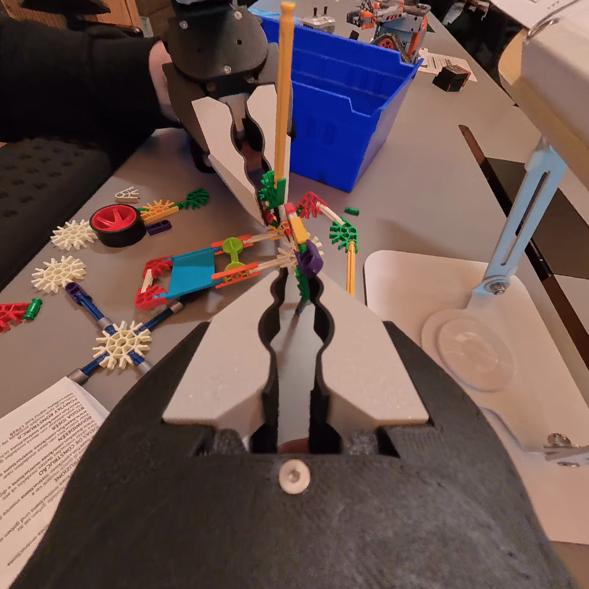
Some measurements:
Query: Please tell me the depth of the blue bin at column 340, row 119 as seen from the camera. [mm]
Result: 275 mm
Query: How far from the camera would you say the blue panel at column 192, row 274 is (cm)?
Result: 22.0 cm
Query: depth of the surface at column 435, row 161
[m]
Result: 0.411 m
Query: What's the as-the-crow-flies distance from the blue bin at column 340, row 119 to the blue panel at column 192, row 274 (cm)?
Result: 22.1 cm
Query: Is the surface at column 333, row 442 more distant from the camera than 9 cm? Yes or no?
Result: yes
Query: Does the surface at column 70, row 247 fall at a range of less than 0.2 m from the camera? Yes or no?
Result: no
